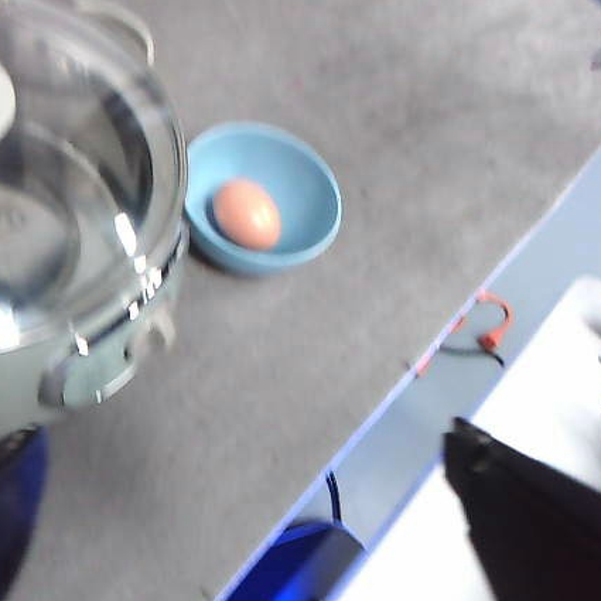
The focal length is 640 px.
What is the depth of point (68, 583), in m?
0.354
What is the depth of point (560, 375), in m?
0.638
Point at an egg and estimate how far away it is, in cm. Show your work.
Pixel: (246, 215)
Edge pixels: (220, 188), (275, 243)
Size in pixels = √((275 - 220)² + (243 - 188)²) = 78 px
True size ≈ 5.7 cm
Distance = focal length × true size / size in pixels = 640 × 5.7 / 78 = 46.8 cm
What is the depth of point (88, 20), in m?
0.373
